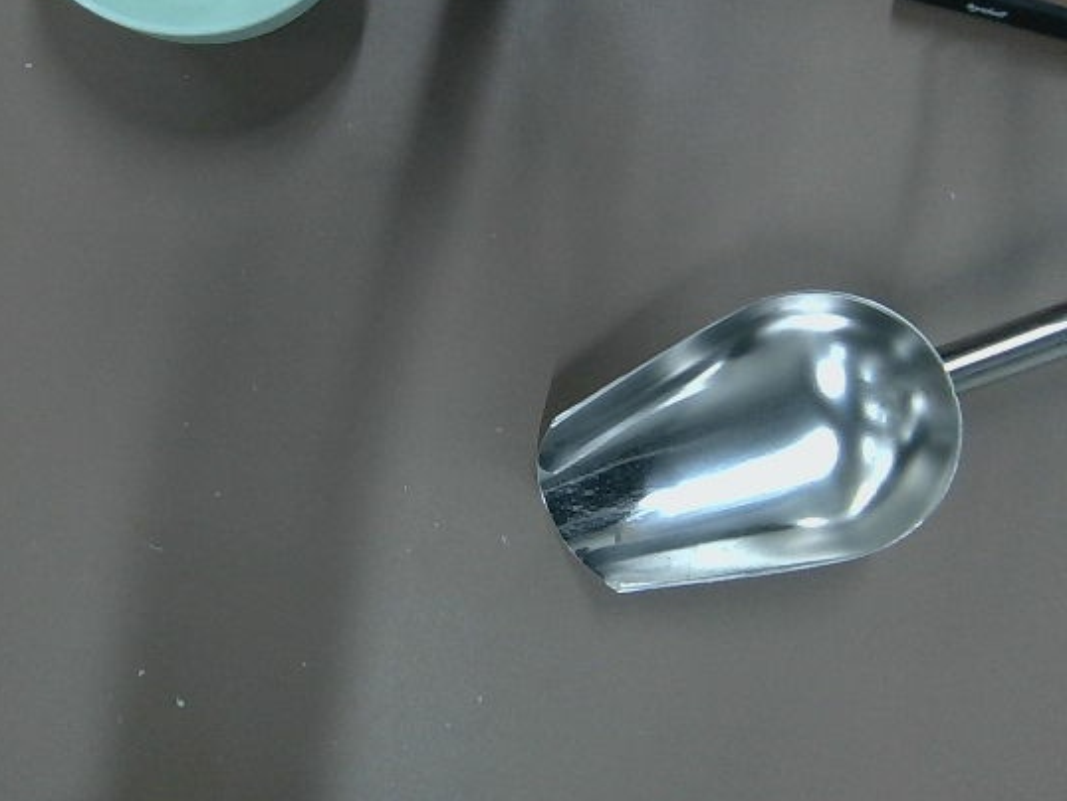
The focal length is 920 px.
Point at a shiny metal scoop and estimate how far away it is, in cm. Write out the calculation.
Pixel: (786, 441)
Edges: (784, 295), (833, 562)
Size in pixels = √((833 − 784)² + (562 − 295)²) = 271 px
Physical size ≈ 10.1 cm
Distance = focal length × physical size / size in pixels = 920 × 10.1 / 271 = 34.3 cm
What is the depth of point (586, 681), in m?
0.365
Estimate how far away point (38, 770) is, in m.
0.366
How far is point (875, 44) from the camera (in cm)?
37.0
